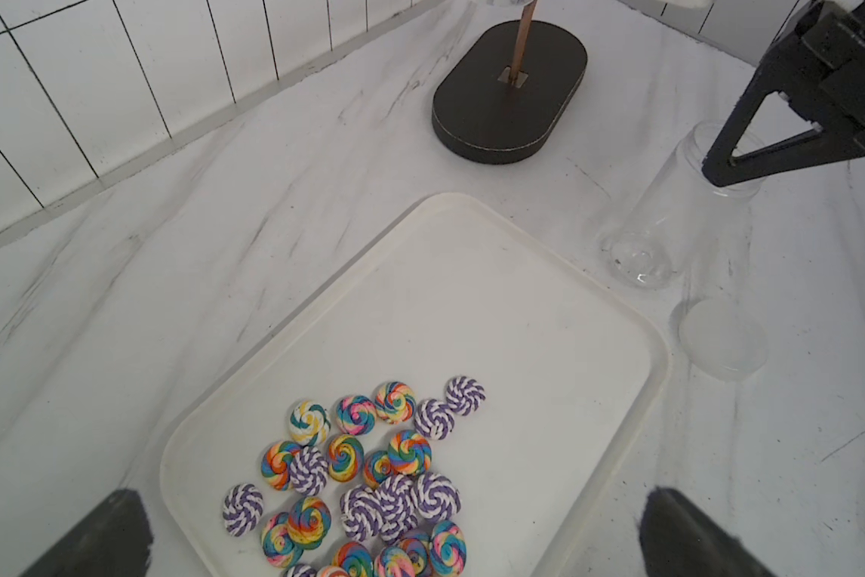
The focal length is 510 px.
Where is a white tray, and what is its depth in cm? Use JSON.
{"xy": [456, 299], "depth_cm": 39.0}
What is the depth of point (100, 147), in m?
0.464
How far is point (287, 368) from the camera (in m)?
0.354
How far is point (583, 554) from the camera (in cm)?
29.8
